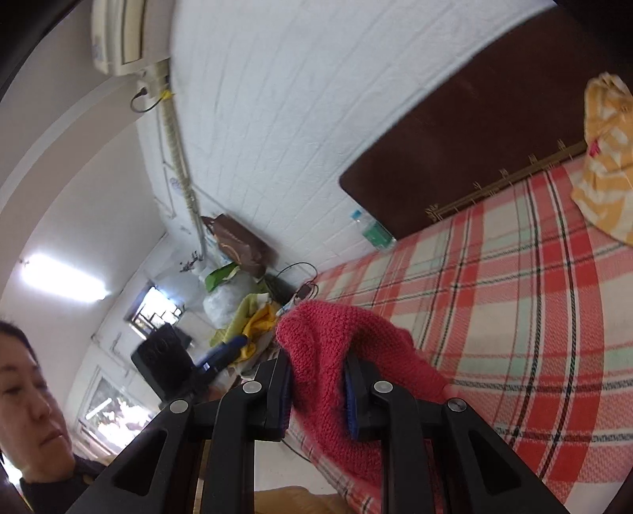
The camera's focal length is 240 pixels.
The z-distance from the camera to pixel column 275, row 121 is 21 inches.
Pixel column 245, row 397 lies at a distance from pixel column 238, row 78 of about 26 inches.
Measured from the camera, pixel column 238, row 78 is 17 inches away.
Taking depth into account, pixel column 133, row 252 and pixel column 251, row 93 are 76 inches apart.
